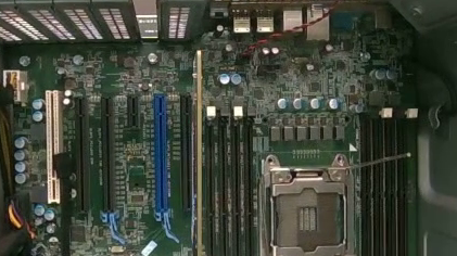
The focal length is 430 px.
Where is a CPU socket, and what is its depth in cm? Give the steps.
Position in the image: (305, 202)
Edge pixels: (260, 219), (353, 216)
Span in pixels = √((353 − 260)² + (219 − 216)²) = 93 px
True span ≈ 7.5 cm
Depth = focal length × true span / span in pixels = 430 × 7.5 / 93 = 34.7 cm
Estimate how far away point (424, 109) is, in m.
0.337
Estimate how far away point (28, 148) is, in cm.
33.4
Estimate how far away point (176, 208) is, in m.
0.339
